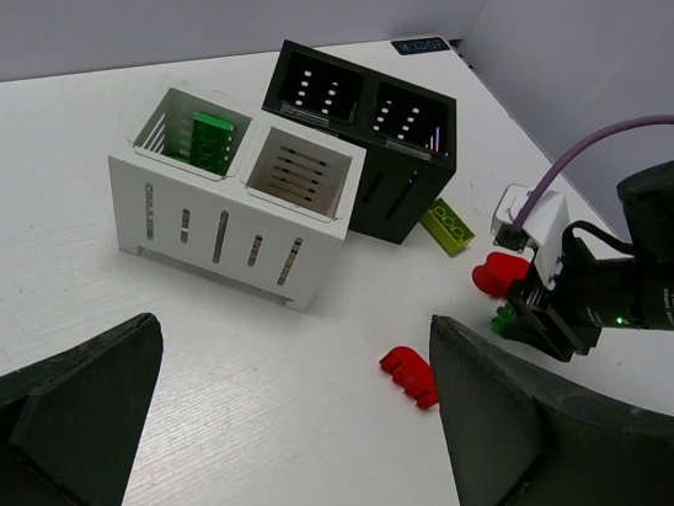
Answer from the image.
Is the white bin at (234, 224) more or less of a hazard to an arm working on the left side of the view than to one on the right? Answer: more
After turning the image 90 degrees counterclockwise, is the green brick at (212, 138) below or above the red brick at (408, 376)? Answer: below
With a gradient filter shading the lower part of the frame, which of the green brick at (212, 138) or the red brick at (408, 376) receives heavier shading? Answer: the red brick
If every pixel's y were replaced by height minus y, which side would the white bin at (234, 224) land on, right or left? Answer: left
